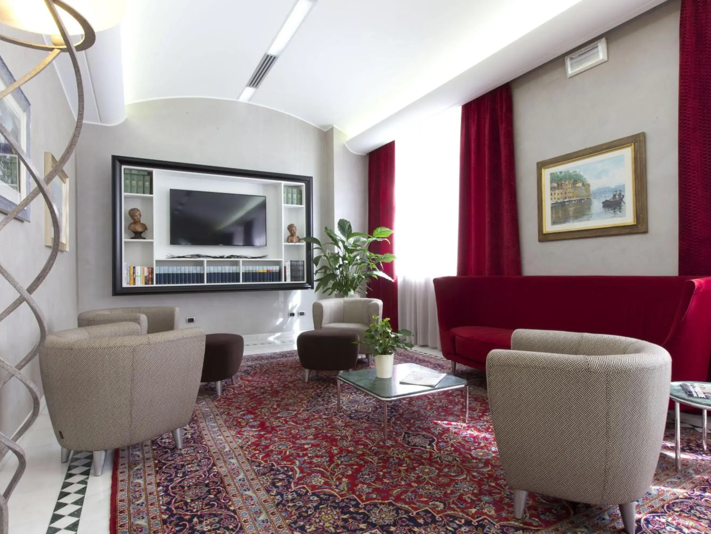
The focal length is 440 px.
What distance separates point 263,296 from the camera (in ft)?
20.5

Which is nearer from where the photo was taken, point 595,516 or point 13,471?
point 595,516

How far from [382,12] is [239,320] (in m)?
4.10

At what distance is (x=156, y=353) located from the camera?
2.15 m

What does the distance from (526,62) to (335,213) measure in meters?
3.32

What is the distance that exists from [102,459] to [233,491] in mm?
706

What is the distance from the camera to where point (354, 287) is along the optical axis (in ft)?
18.2

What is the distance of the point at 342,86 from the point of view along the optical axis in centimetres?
537

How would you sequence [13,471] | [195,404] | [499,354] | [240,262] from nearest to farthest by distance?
[499,354] → [13,471] → [195,404] → [240,262]

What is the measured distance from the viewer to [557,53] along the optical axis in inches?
144

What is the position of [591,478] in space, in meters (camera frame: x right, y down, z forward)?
(0.84, 0.75, 1.55)

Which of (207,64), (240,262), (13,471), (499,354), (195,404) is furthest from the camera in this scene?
(240,262)

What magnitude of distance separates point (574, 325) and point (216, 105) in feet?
16.8

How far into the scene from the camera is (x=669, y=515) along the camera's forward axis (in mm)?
1731

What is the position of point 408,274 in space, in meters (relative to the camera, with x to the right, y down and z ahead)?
(0.70, 0.10, 5.87)

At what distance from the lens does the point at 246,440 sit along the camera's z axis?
2.62m

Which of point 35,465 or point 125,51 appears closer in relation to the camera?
point 35,465

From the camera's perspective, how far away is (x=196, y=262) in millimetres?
5819

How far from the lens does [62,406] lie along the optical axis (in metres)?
2.08

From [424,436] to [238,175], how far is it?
4321 mm

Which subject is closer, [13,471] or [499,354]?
[499,354]

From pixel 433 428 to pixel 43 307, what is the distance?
2.99 meters

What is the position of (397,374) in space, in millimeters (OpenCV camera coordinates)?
(275, 701, 2889)
